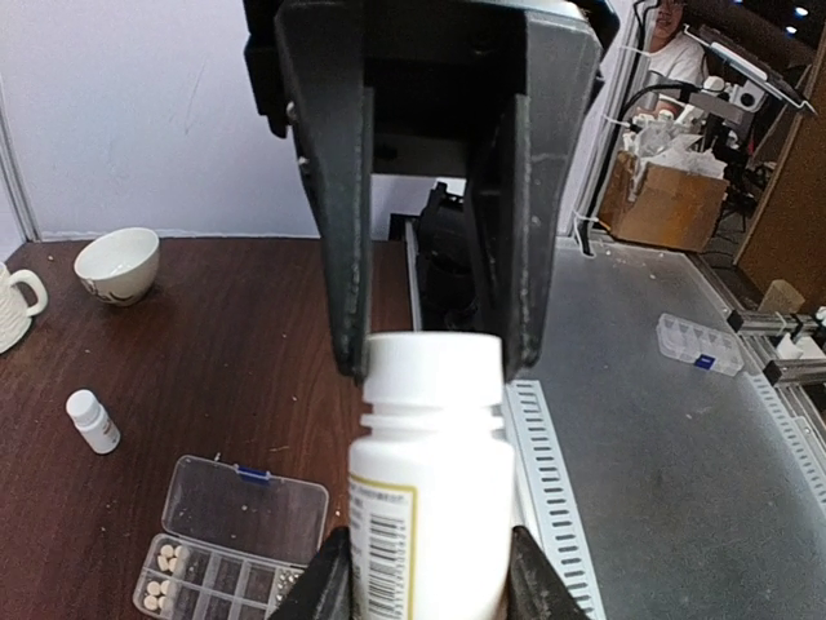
The physical width of the white cap seen at (420, 368) comes out to 0.013 meters.
The estimate for the length of the white cap seen at (420, 368) is 0.024 meters.
The small white bottle seen at (90, 416) sits 0.289 meters from the camera.
